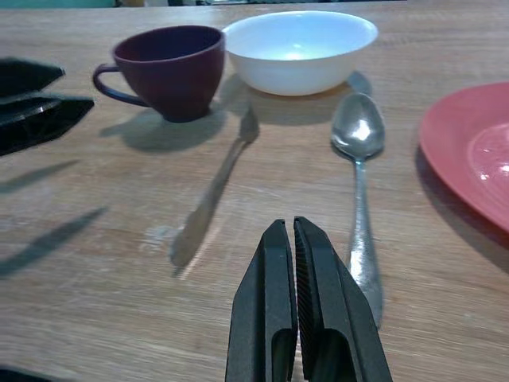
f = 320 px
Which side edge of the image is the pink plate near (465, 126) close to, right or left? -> Right
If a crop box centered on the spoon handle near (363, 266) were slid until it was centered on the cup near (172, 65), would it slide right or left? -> Left
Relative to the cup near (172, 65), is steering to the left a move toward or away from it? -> Toward
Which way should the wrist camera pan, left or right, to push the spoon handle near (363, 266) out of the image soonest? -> Left
